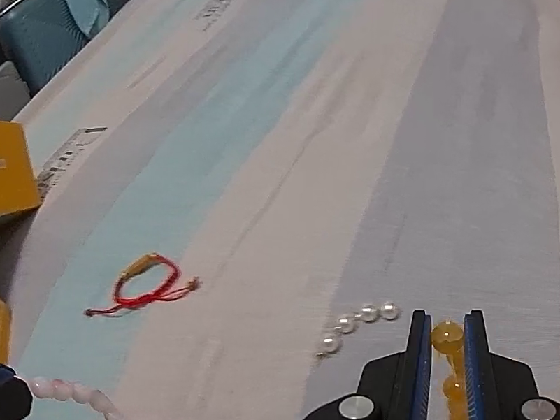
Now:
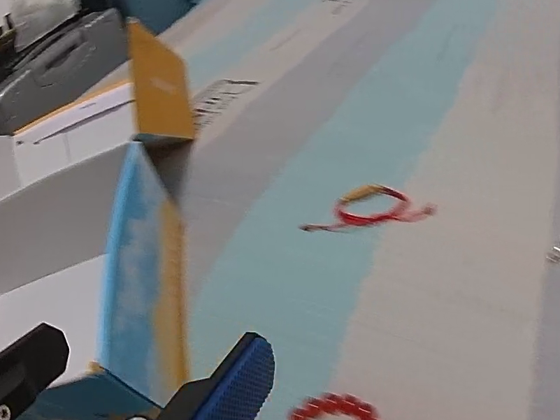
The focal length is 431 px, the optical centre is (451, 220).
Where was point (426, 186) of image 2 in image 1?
[205, 248]
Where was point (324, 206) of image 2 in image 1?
[109, 284]
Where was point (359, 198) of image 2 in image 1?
[137, 272]
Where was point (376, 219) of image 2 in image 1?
[143, 299]
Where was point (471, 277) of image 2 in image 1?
[218, 381]
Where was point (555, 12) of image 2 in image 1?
out of view
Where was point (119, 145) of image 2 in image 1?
out of view
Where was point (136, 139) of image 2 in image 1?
out of view
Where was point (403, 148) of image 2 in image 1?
[197, 197]
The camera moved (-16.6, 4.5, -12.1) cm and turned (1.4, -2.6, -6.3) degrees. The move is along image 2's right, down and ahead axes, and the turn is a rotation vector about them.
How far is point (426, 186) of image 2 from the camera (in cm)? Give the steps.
Match in image 1: (205, 248)
Lens distortion: too large to triangulate
Estimated depth: about 44.0 cm
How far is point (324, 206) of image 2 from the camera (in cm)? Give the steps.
Match in image 1: (109, 284)
Lens distortion: too large to triangulate
Estimated depth: about 41.8 cm
